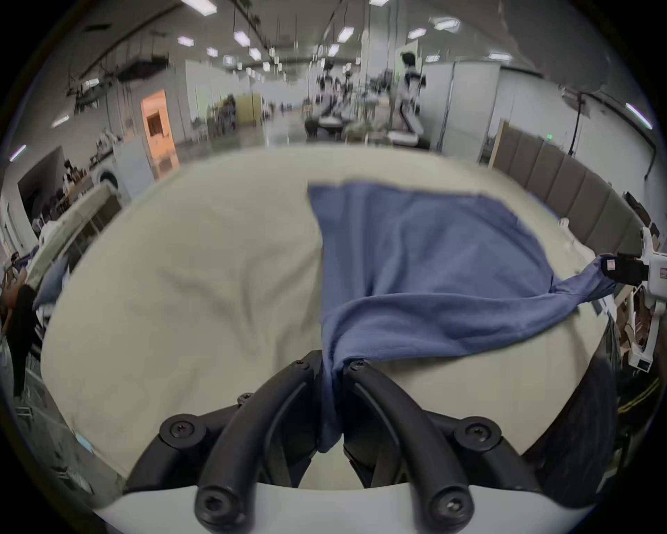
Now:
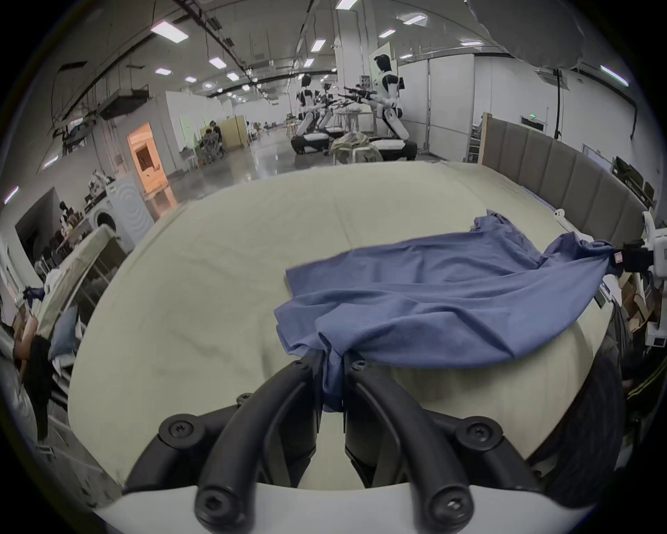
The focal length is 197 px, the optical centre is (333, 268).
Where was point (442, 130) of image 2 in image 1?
[457, 133]
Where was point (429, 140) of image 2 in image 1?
[443, 140]
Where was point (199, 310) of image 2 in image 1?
[189, 250]
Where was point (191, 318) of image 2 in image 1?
[180, 256]
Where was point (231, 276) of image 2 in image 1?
[229, 221]
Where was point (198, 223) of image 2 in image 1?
[203, 179]
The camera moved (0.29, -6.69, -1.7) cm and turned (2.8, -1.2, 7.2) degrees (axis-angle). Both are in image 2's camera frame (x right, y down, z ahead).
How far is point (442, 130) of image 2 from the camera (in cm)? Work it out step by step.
Match in image 1: (457, 133)
Lens distortion: too large to triangulate
Depth by eye ≈ 231.5 cm
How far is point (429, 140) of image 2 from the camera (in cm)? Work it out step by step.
Match in image 1: (443, 140)
Lens distortion: too large to triangulate
Depth by eye ≈ 269.6 cm
